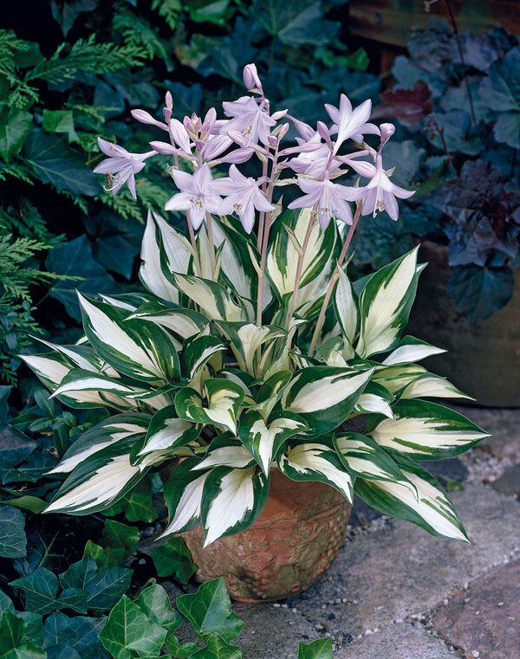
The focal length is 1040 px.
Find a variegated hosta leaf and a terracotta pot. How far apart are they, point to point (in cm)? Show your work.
Variegated hosta leaf: at (425, 430), depth: about 117.3 cm
Terracotta pot: at (276, 544), depth: about 117.8 cm
Gap across the image: about 21.1 cm
Depth gap = 117.8 - 117.3 = 0.5 cm
Straight-line distance = sqrt(gap across the image^2 + depth gap^2) = sqrt(21.1^2 + 0.5^2) = 21.1 cm
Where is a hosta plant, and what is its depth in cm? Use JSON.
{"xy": [256, 332], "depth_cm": 110.7}
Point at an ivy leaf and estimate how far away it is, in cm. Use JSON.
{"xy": [75, 268], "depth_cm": 144.1}
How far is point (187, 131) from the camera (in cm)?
106.8
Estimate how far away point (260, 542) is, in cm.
117.3
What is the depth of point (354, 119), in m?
1.040
